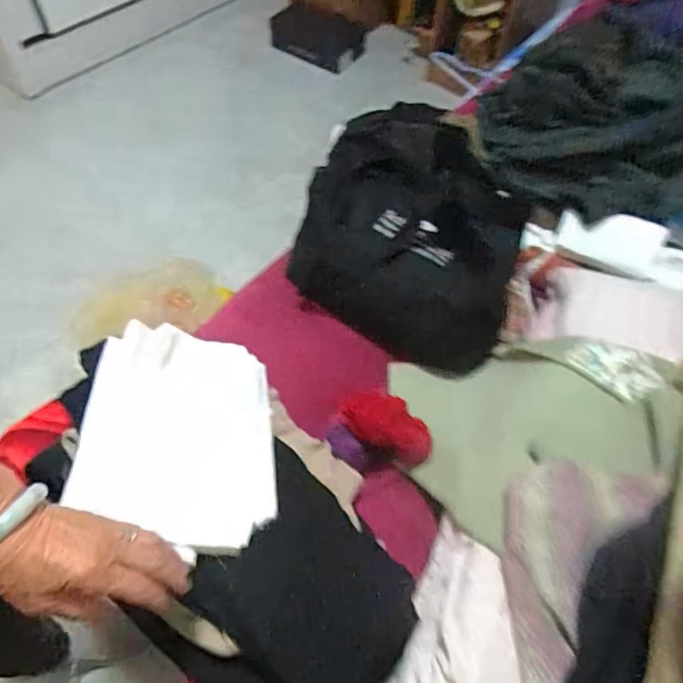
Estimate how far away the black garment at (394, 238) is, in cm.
77.6
